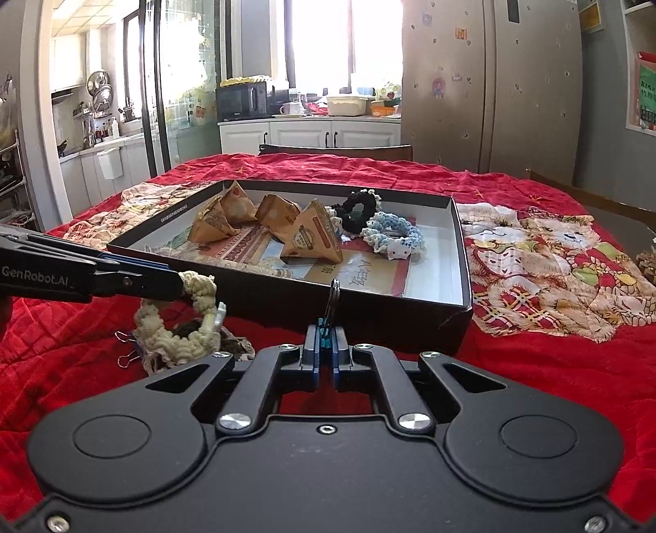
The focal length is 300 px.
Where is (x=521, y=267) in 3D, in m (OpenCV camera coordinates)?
(0.192, 0.010, 0.256)

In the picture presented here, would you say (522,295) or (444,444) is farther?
(522,295)

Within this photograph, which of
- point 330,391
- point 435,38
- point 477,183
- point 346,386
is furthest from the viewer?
point 435,38

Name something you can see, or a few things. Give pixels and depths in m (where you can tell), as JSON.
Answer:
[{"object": "teal binder clip", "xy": [326, 323]}, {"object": "blue scrunchie", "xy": [393, 238]}, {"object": "black scrunchie", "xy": [361, 209]}, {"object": "brownish scrunchie", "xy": [230, 347]}, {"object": "patterned cloth", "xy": [553, 262], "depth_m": 0.270}, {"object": "red cloth", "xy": [533, 369], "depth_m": 0.158}]

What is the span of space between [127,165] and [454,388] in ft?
10.074

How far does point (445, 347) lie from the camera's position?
175 mm

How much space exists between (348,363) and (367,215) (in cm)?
25.0

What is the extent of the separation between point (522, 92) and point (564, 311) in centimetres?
133.8

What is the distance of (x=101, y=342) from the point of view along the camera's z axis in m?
0.186

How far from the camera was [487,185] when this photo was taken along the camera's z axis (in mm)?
508

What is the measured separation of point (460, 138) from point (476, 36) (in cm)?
52.1

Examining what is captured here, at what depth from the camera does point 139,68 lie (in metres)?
1.388

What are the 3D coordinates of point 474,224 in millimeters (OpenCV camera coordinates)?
(189, -42, 356)

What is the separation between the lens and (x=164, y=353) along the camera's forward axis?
0.494ft

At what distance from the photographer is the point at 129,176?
2359mm

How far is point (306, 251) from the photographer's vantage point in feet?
0.878

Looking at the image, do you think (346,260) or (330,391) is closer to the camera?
(330,391)

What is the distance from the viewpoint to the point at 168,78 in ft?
5.323
